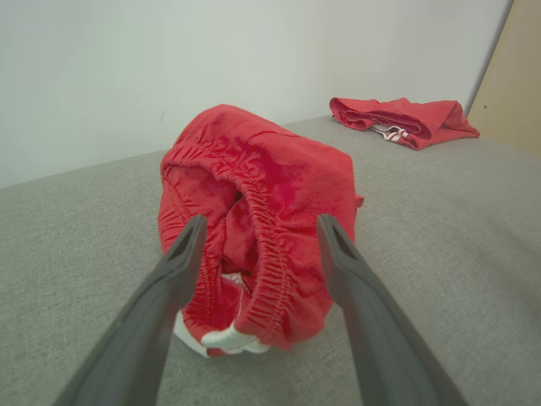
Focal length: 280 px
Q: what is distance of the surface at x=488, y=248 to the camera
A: approx. 25.5 cm
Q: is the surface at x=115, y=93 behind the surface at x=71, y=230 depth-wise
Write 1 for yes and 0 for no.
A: 1
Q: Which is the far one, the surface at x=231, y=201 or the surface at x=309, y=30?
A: the surface at x=309, y=30
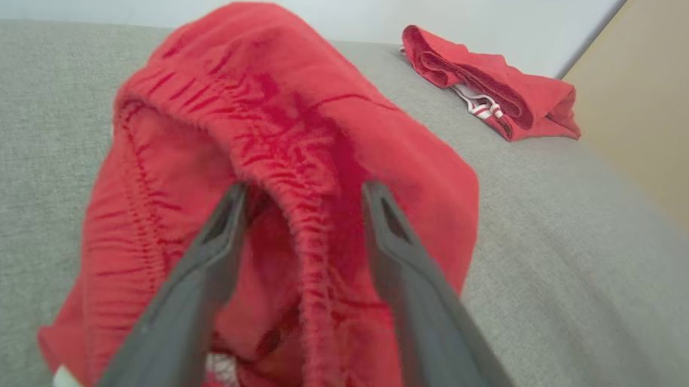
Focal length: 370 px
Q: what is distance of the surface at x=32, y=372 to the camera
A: approx. 10.4 cm
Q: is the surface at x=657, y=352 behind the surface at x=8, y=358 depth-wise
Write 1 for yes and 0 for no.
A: 1
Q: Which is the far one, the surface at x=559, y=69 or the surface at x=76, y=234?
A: the surface at x=559, y=69
